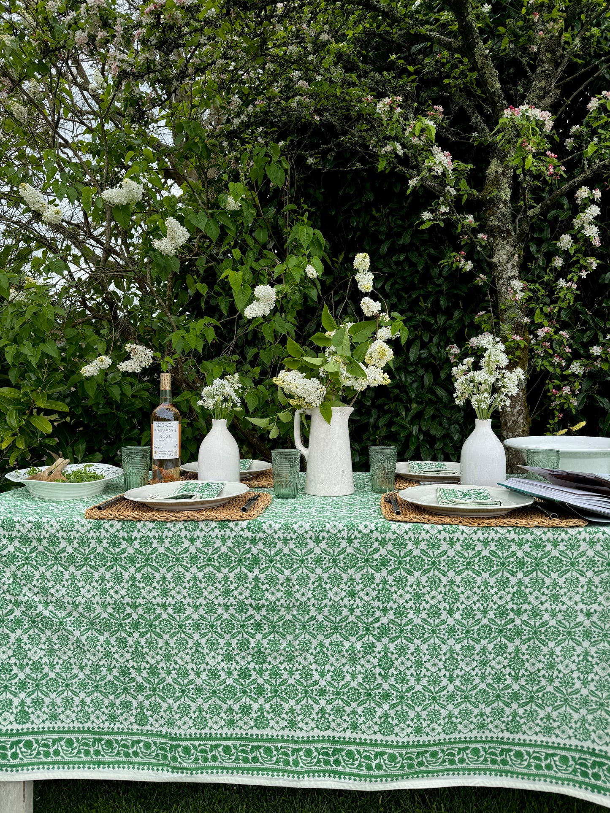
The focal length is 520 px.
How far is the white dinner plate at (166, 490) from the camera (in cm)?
118.0
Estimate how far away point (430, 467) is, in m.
1.62
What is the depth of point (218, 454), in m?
1.45
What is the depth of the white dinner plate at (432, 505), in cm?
115.0
